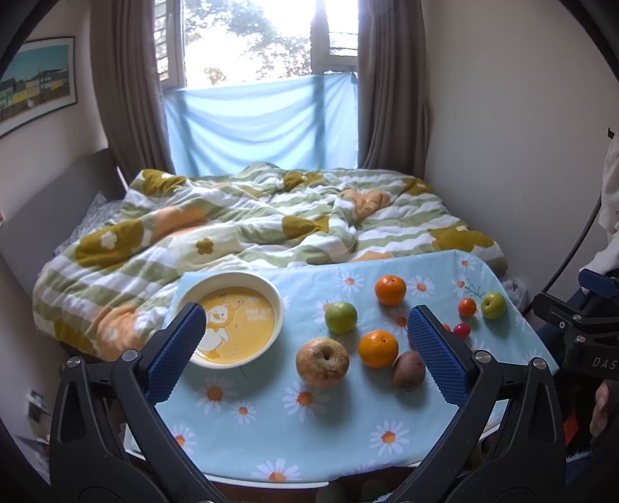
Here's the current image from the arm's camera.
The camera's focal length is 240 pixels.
Out of pixel (445,65) and pixel (286,92), closest to the camera is pixel (445,65).
The z-distance from the camera to pixel (449,417) is 218 mm.
A string stretched from pixel (185,322) to pixel (212,227) would measure 836 mm.
Pixel (245,40) appears at a camera distance of 1099 mm.
